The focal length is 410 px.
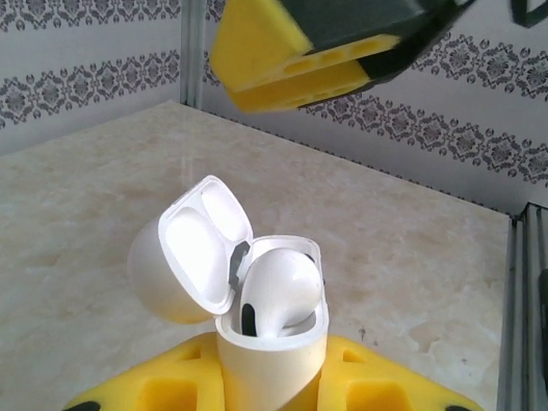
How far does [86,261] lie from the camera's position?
440 millimetres

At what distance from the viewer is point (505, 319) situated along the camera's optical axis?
0.459 meters

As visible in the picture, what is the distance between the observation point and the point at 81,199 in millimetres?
540

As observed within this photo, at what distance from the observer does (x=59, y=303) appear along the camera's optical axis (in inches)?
15.23

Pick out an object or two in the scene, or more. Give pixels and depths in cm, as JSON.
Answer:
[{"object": "case lid", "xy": [199, 245], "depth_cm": 7.7}, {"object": "white charging case", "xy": [267, 375], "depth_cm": 6.8}]

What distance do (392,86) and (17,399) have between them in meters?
0.702

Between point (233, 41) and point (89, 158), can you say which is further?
point (89, 158)

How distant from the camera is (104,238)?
1.565ft

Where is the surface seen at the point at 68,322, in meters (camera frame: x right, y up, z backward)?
(-0.190, -0.107, -0.370)

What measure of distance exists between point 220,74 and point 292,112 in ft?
2.404

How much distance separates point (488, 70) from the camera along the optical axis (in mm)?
661

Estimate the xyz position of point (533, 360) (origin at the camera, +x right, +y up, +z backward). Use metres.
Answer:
(0.263, -0.157, -0.410)

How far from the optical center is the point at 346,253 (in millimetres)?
518

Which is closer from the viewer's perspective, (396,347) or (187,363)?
(187,363)

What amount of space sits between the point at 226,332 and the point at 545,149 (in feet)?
2.475

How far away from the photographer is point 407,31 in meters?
0.131

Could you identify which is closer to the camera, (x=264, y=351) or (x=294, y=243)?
(x=264, y=351)

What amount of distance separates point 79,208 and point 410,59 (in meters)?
0.467
